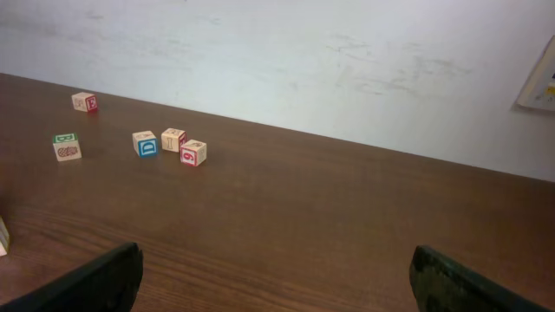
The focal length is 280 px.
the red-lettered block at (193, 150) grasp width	4 centimetres
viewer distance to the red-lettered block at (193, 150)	45 centimetres
